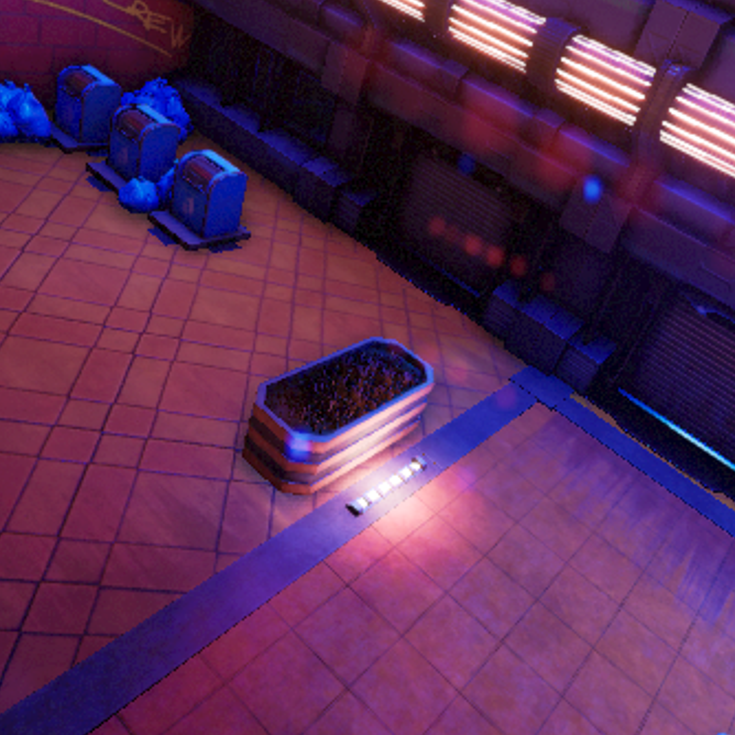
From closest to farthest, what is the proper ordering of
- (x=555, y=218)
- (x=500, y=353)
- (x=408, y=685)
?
(x=408, y=685)
(x=555, y=218)
(x=500, y=353)

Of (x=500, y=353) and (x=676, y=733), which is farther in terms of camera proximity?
(x=500, y=353)

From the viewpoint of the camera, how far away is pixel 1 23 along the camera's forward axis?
12.0 meters

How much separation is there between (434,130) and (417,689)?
7878 mm

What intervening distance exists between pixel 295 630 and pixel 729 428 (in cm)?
674

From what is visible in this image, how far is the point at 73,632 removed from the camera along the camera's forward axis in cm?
614

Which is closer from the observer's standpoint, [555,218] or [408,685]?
[408,685]

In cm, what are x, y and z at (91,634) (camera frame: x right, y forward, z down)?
(-210, 615, 205)

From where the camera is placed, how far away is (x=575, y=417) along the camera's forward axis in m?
10.0

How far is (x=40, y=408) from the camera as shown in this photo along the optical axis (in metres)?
7.86

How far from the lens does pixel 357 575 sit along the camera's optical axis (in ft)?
23.4

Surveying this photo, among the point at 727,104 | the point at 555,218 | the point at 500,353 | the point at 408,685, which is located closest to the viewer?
the point at 408,685

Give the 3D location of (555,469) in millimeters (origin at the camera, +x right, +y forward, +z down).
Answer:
(2482, 9027, 1296)

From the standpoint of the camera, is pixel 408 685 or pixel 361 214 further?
pixel 361 214

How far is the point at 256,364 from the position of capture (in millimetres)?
9243

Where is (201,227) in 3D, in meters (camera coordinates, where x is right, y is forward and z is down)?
(-2.44, 11.02, -2.18)

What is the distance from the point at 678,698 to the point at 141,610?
5.03 meters

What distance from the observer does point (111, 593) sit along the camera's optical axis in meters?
6.45

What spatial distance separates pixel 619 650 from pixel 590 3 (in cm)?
774

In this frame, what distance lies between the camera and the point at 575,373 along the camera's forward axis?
34.3 feet

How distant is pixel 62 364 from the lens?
8.44m

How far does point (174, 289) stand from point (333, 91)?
175 inches

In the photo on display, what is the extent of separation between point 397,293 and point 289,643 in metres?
6.32
